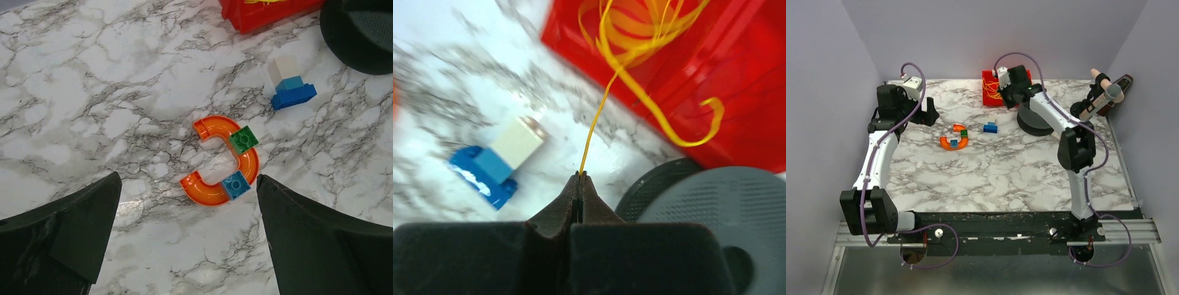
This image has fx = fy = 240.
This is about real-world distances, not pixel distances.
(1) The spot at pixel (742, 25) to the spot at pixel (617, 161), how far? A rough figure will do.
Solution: 16 cm
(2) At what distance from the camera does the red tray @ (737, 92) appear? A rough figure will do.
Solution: 26 cm
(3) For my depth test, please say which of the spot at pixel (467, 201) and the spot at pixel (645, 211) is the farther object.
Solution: the spot at pixel (467, 201)
